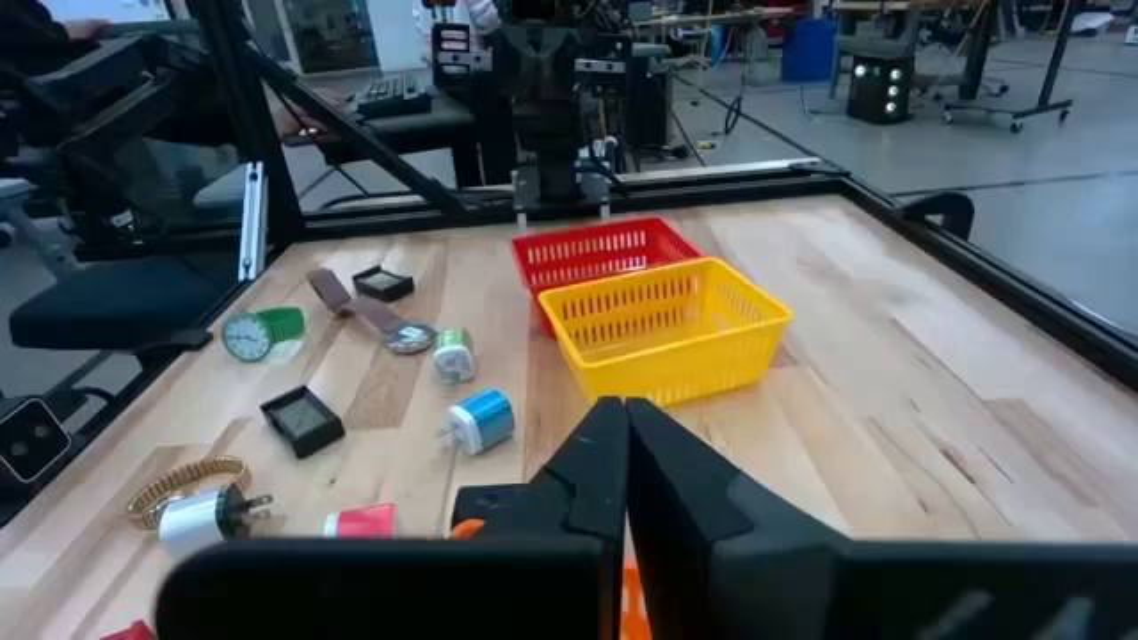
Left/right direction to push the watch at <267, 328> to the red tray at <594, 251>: right.
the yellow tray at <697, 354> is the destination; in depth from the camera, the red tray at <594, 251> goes closer
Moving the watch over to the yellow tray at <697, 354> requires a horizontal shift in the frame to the right.
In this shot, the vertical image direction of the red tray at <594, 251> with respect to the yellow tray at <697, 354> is up.
